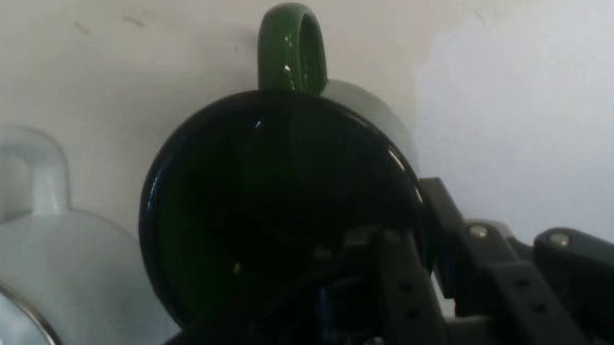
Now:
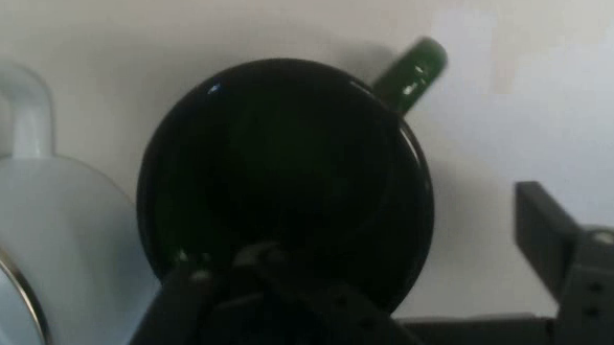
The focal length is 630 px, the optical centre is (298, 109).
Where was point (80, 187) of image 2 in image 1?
[95, 238]
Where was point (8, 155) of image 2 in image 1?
[28, 212]
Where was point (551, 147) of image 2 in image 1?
[525, 173]
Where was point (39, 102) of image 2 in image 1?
[54, 162]
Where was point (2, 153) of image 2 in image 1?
[22, 210]
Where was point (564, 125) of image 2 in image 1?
[534, 152]
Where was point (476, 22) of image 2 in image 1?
[446, 63]
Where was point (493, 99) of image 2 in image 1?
[467, 132]
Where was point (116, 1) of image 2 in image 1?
[119, 65]
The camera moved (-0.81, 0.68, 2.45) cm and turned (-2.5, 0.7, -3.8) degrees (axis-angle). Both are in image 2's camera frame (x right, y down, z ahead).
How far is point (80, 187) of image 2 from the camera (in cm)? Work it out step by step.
Match in image 1: (95, 238)
Lens distortion: small
Corrected for the turn = (95, 238) rotated by (2.5, -0.7, 3.8) degrees = (81, 196)
Shift in y = 196 - 187 = 9 px, too small to triangulate
Depth ≈ 25.6 cm
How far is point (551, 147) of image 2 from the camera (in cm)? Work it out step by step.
Match in image 1: (525, 173)
Lens distortion: small
Corrected for the turn = (525, 173) rotated by (2.5, -0.7, 3.8) degrees = (512, 160)
Shift in x = 512 - 551 = -39 px
Pixels from centre = 512 - 298 = 214 px
Depth = (focal length · move right - pixels from centre · move ahead) / shift = (630 · (-0.81) - 214 · 2.45) / (-39) = (-510.3 - 524.3) / (-39) = -1034.6 / (-39) = 26.5 cm
